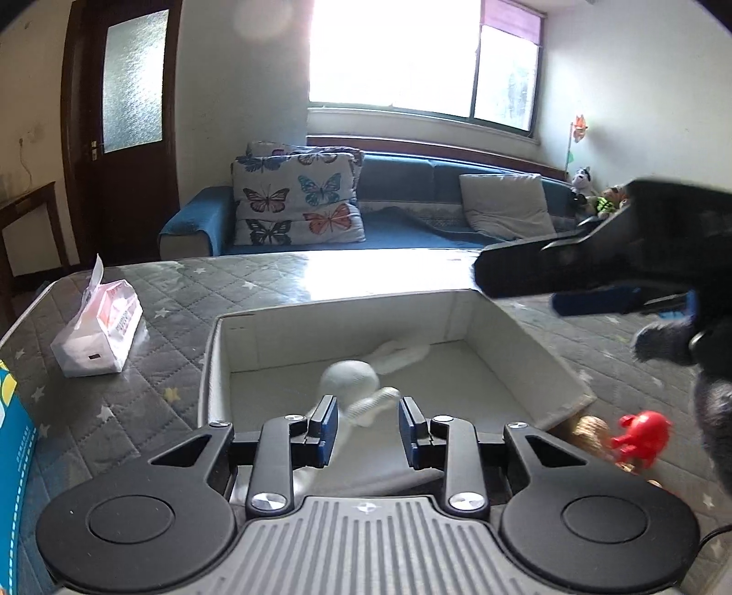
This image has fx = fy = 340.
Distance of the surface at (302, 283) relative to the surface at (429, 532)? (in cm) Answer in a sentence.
The distance of the surface at (429, 532) from the surface at (302, 283) is about 46.4 centimeters.

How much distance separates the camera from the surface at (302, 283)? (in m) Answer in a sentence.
The distance between the lens and the surface at (302, 283) is 0.497 meters.

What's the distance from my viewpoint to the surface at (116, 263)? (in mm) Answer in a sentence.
Measured from the camera, the surface at (116, 263) is 1929 millimeters away.

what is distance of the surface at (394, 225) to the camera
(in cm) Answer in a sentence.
The surface at (394, 225) is at a depth of 182.0 centimeters.

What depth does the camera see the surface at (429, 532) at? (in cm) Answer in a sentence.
In this image, the depth of the surface at (429, 532) is roughly 5.5 centimeters.

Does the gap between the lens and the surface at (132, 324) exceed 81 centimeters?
No

